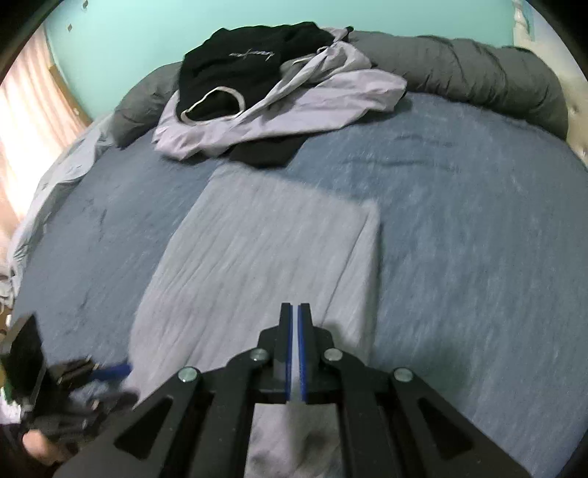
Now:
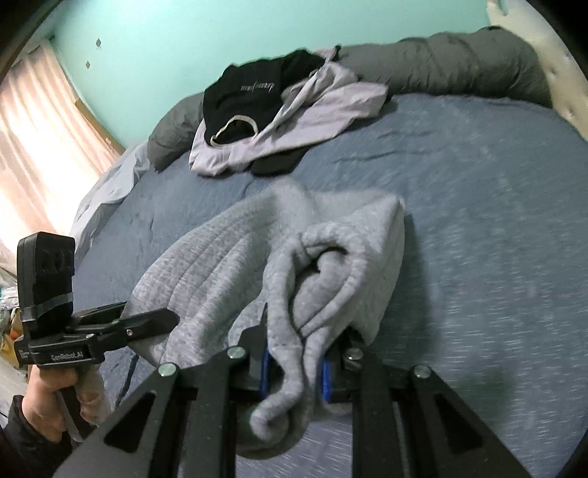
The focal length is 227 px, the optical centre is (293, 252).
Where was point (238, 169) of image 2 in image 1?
[213, 154]
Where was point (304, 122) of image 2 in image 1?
[304, 105]
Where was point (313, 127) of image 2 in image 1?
[315, 111]
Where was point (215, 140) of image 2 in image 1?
[188, 115]
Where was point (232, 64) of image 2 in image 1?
[222, 28]
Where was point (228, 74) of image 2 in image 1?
[216, 38]
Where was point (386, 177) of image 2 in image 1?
[415, 194]
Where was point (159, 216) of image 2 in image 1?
[112, 207]
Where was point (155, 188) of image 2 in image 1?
[114, 168]
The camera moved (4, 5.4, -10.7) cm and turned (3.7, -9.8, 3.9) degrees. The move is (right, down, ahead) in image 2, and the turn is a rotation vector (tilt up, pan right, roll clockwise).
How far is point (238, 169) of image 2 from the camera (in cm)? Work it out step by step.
Match in image 1: (213, 154)
Lens distortion: too large to triangulate
Depth ≈ 51.6 cm
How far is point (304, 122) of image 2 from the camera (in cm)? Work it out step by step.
Match in image 1: (304, 105)
Lens distortion: too large to triangulate
Depth ≈ 48.4 cm
